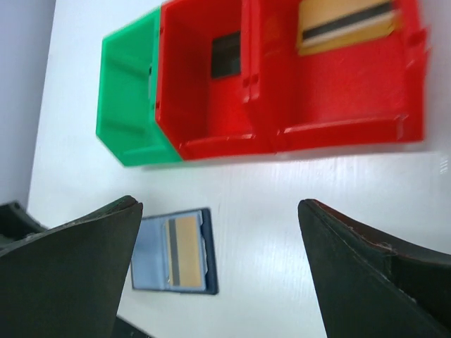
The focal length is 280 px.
Along the gripper's pointing direction, the tan credit card at (182,229) lies ahead of the fingertips by 0.084 m.
The side of the gripper that the tan credit card at (182,229) is on is the left.
